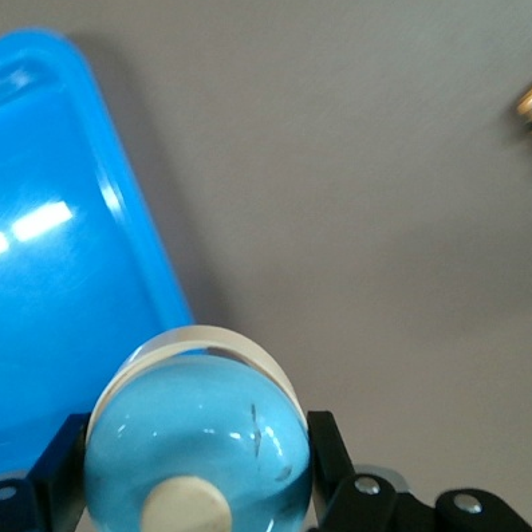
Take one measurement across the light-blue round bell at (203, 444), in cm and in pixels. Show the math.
Physical size ~ 5.6 cm
Edge pixels: (86, 444), (308, 444)
Size in pixels = 308 - 86 = 222 px
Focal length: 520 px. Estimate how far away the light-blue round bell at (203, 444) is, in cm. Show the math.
Depth = focal length * physical size / size in pixels = 520 * 5.6 / 222 = 13.1 cm
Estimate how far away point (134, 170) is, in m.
0.31
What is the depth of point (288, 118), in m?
0.30
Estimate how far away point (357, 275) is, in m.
0.30
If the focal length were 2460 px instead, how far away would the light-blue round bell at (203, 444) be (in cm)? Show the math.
Depth = focal length * physical size / size in pixels = 2460 * 5.6 / 222 = 62.1 cm
